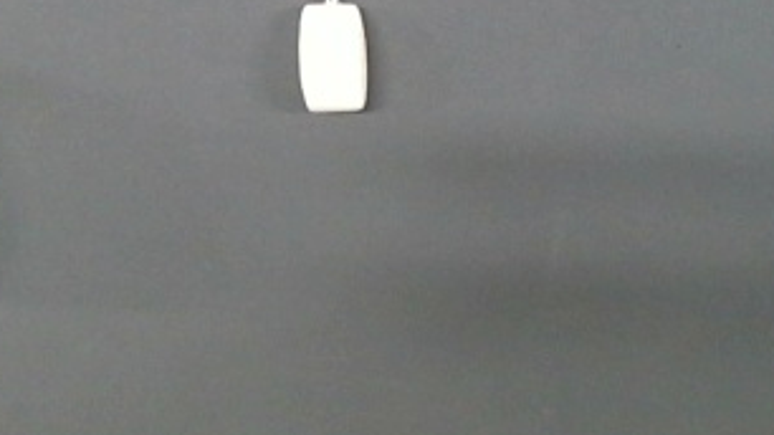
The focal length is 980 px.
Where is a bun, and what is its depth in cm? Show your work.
Pixel: (335, 56)
Edge pixels: (297, 53), (368, 53)
Apparent span = 368 − 297 = 71 px
Real span ≈ 4.1 cm
Distance from the camera = focal length × real span ÷ apparent span = 980 × 4.1 ÷ 71 = 56.6 cm
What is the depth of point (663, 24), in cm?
57.8
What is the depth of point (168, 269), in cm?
63.0
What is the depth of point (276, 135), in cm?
60.3
